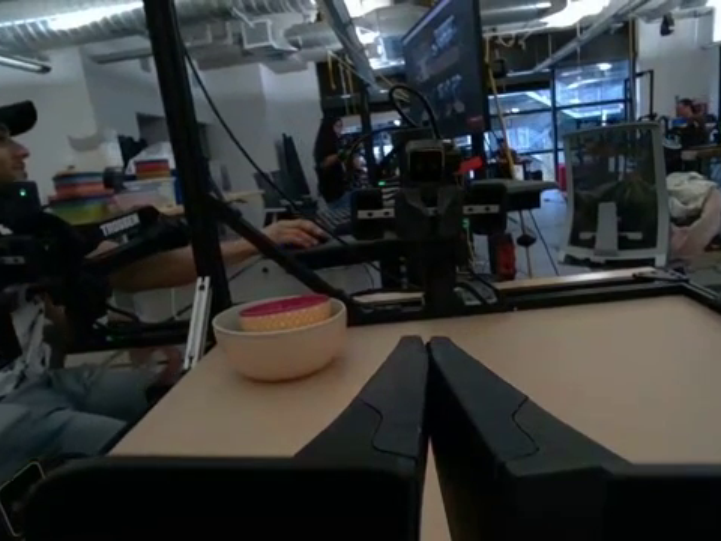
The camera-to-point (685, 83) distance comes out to 4.55 meters.
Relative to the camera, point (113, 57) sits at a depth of 4.69 meters.
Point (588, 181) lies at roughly 2.54 meters from the camera.
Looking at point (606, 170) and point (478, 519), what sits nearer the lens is point (478, 519).
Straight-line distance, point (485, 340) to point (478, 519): 0.59 meters.
